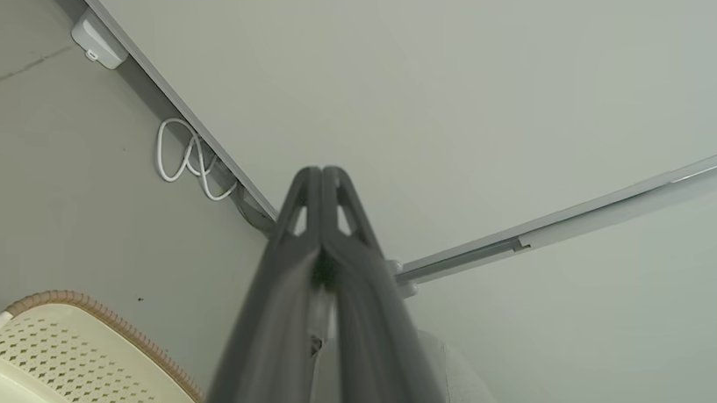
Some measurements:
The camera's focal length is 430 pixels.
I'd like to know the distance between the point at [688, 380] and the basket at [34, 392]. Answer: roughly 1.408 metres
